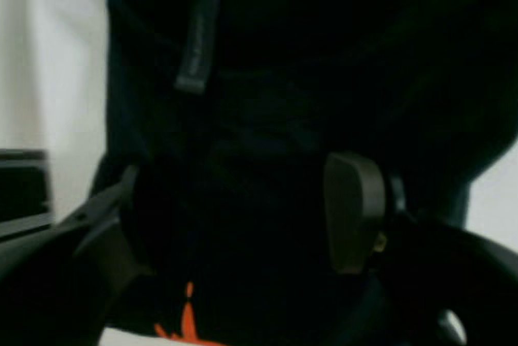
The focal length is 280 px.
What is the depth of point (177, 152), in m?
0.145
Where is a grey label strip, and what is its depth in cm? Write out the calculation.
Location: (196, 46)
Edges: (186, 42), (213, 48)
Apparent size = √((213 - 186)² + (48 - 42)²) = 28 px
Real size ≈ 1.3 cm
Depth = focal length × real size / apparent size = 280 × 1.3 / 28 = 13.0 cm
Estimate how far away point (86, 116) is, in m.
0.158
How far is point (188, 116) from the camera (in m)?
0.141
